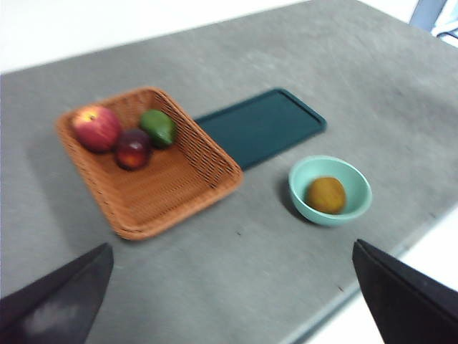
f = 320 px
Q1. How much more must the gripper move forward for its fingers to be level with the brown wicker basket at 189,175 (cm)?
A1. Roughly 40.7 cm.

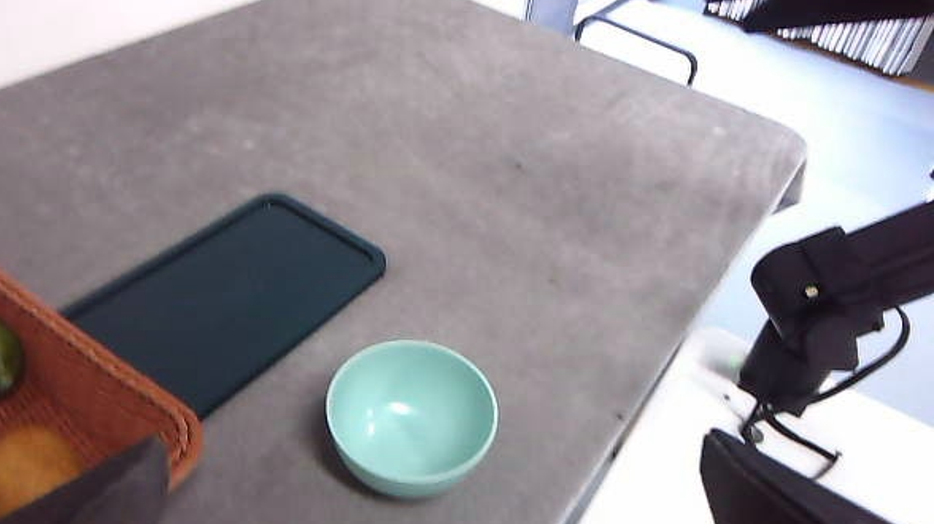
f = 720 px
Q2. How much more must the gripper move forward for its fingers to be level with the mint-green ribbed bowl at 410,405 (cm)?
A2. Roughly 38.2 cm.

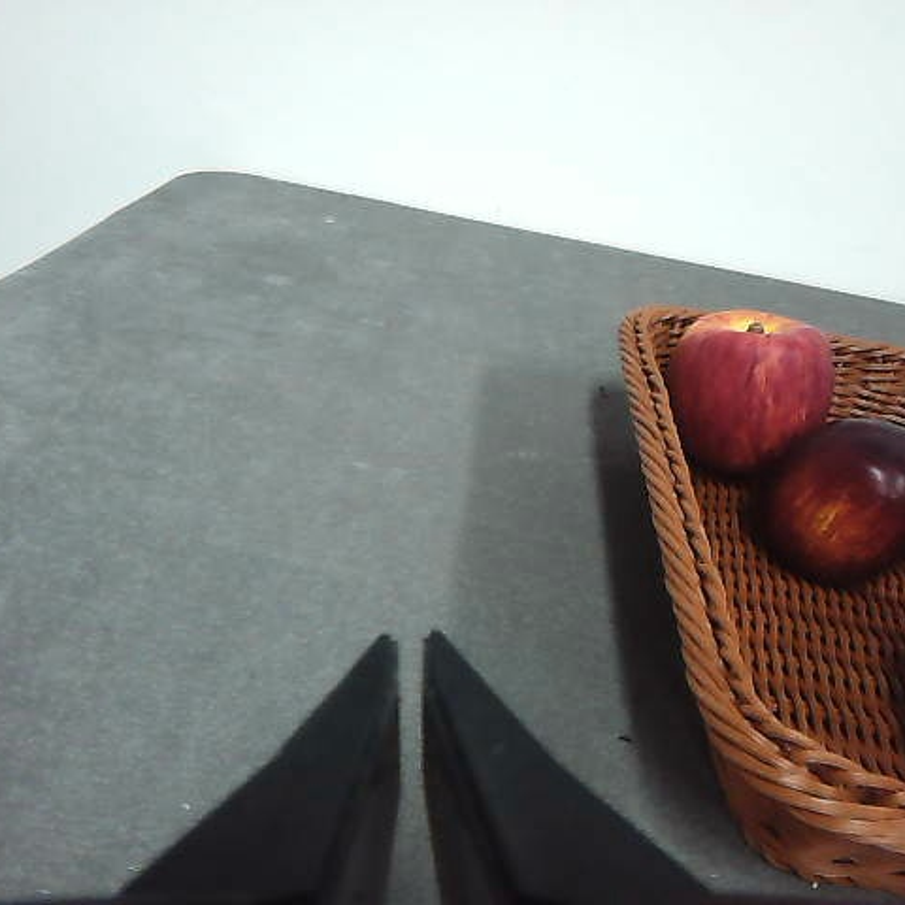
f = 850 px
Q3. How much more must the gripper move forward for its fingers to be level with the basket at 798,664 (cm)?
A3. Roughly 15.1 cm.

